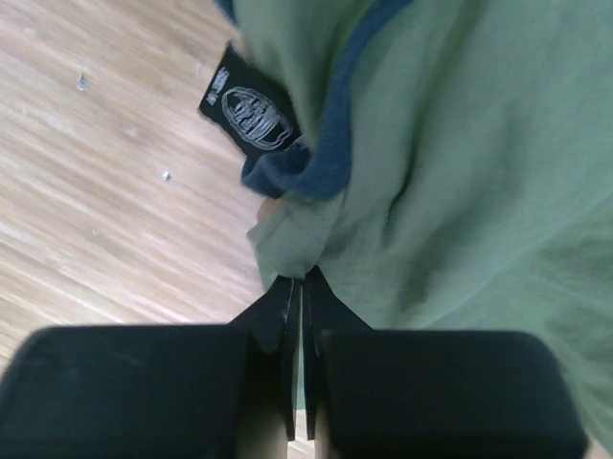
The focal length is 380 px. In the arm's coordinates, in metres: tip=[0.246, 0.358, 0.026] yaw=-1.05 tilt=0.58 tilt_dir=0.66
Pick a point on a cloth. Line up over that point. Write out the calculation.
Cloth: pixel (469, 220)
Spot straight below the gripper: (303, 264)
Error right in the picture ≈ 0.058 m
Error up in the picture ≈ 0.028 m
Picture right, in the arm's axes = (cos(yaw), sin(yaw)) = (cos(-1.05), sin(-1.05)) = (0.498, -0.867)
Picture up, in the arm's axes = (-sin(yaw), cos(yaw)) = (0.867, 0.498)
Move = error right × picture right + error up × picture up = 0.058 × (0.498, -0.867) + 0.028 × (0.867, 0.498) = (0.053, -0.036) m
Target = tip + move = (0.246, 0.358) + (0.053, -0.036) = (0.299, 0.322) m
Length of the move = √(0.053² + (-0.036)²) = 0.064 m
Already lined up (within 0.02 m)? 0.064 ≥ 0.02, so no
